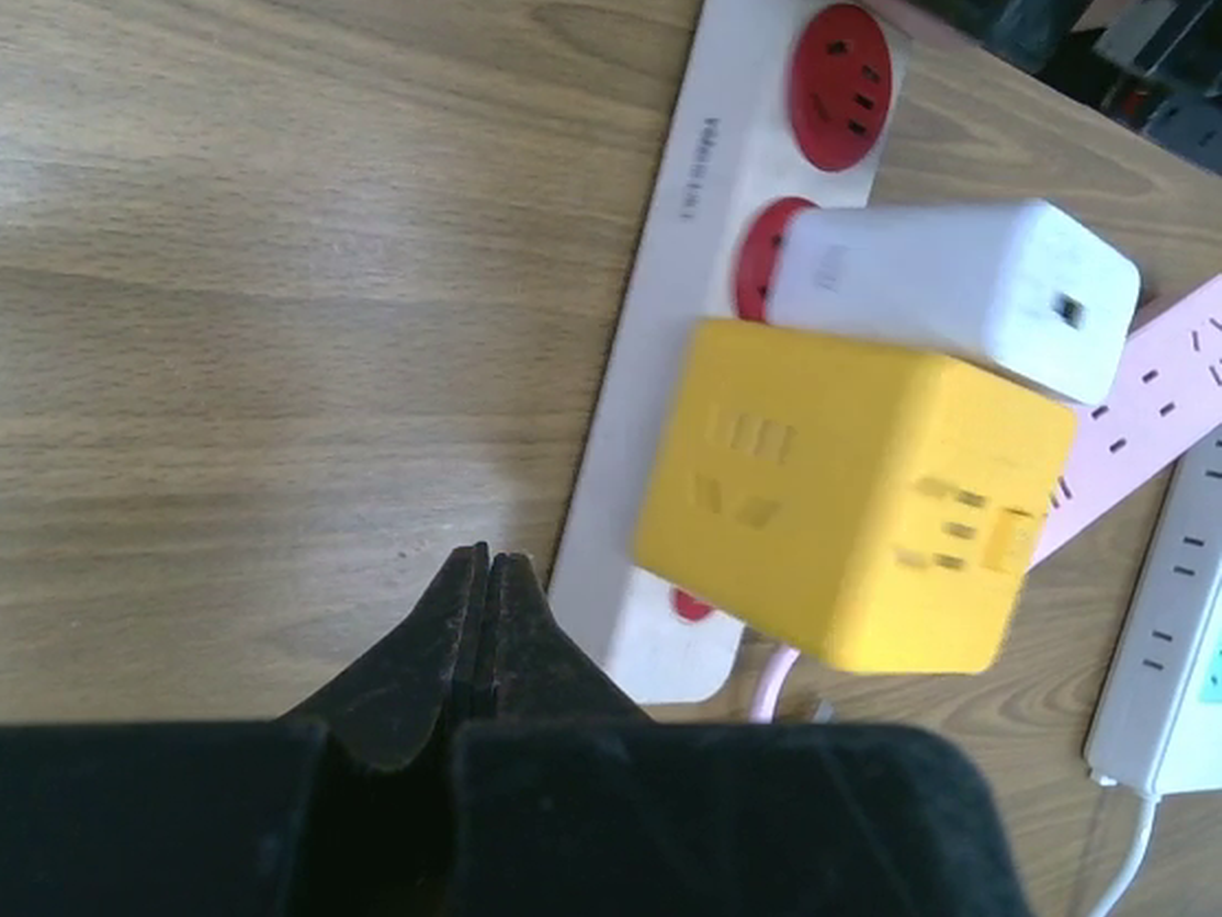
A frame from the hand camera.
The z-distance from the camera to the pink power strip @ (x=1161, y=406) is 29.3 cm.
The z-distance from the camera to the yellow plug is 15.1 cm.
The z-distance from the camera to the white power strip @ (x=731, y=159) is 19.3 cm.
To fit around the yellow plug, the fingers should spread 7.7 cm.
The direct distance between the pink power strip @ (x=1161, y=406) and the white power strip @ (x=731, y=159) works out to 20.5 cm.
